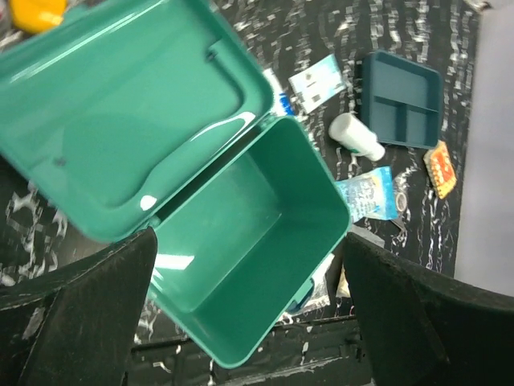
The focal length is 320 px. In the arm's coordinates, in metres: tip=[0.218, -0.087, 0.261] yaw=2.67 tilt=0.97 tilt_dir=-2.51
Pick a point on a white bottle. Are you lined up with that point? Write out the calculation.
White bottle: at (347, 130)
Going straight down, the gripper lands at: (164, 212)
Error right in the picture ≈ 0.305 m
Error up in the picture ≈ 0.103 m
Picture right, in the arm's axes = (cos(yaw), sin(yaw)) = (cos(2.67), sin(2.67)) = (-0.891, 0.454)
Picture up, in the arm's axes = (-sin(yaw), cos(yaw)) = (-0.454, -0.891)
Move = error right · picture right + error up · picture up = 0.305 · (-0.891, 0.454) + 0.103 · (-0.454, -0.891) = (-0.319, 0.047) m
Target = tip + move = (0.218, -0.087) + (-0.319, 0.047) = (-0.101, -0.040) m
Distance to move = √((-0.319)² + 0.047²) = 0.322 m
Lined up (within 0.02 m)? 0.322 ≥ 0.02, so no
